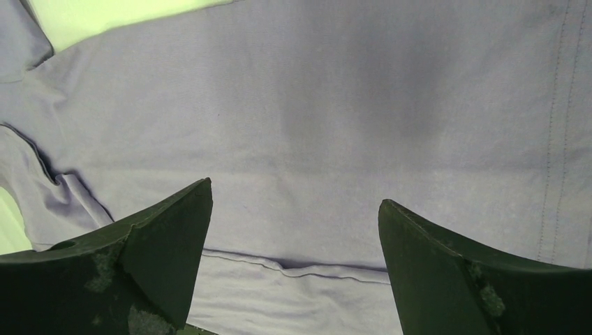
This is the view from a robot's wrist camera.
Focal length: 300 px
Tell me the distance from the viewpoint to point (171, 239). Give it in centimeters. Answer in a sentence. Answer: The camera is separated from point (171, 239) by 10.5cm.
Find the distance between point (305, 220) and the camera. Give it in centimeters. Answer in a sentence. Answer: From the viewpoint of this photo, point (305, 220) is 24.4cm away.
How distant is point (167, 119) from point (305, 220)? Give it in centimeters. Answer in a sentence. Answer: The distance separating point (305, 220) and point (167, 119) is roughly 14.5cm.
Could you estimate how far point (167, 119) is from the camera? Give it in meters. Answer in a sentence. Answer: The depth of point (167, 119) is 0.257m.
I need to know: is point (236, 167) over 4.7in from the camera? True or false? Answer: true
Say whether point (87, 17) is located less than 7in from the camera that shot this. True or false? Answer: false
